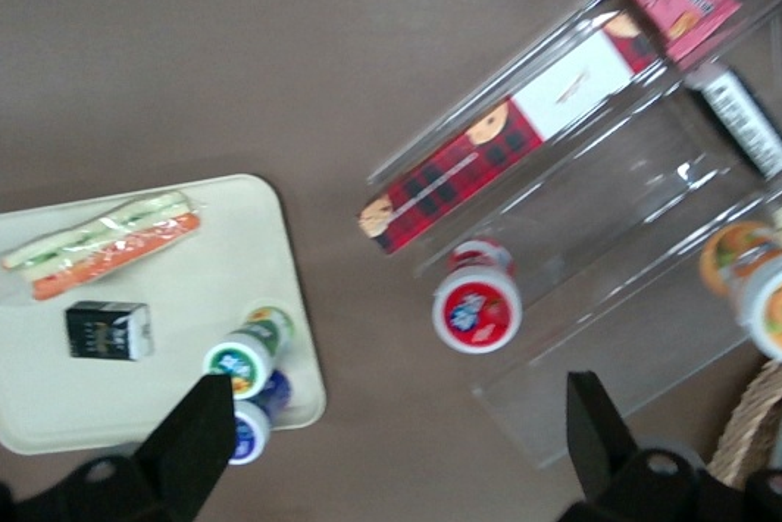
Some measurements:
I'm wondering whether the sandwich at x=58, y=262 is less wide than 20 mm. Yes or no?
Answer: No
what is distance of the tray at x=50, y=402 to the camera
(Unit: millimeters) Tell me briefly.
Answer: Roughly 612 mm from the viewpoint.
